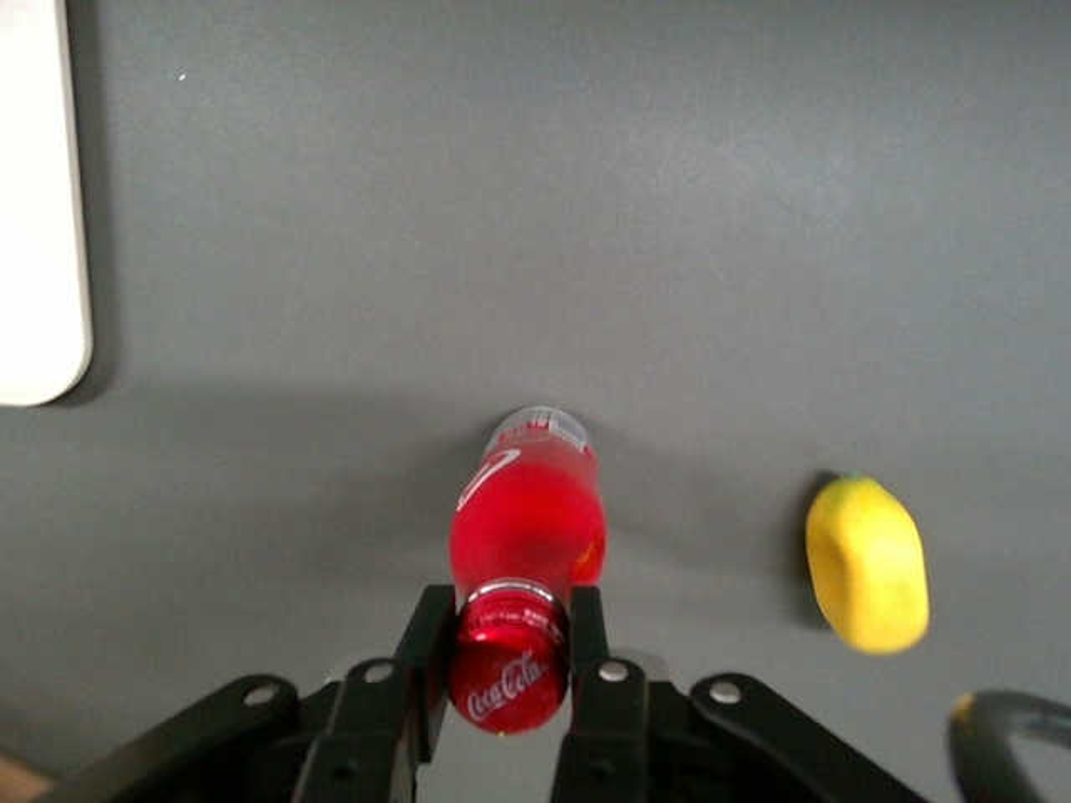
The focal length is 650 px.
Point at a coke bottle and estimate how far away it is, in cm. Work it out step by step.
Position in the image: (529, 522)
Edge pixels: (452, 569), (599, 571)
Span in the image = sqrt((599 - 452)**2 + (571 - 569)**2) = 147 px
True span ~ 4.1 cm
Distance from the camera = focal length * true span / span in the image = 650 * 4.1 / 147 = 18.1 cm
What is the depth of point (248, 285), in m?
0.304
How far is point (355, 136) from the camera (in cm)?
29.1
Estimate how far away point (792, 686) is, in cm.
35.1
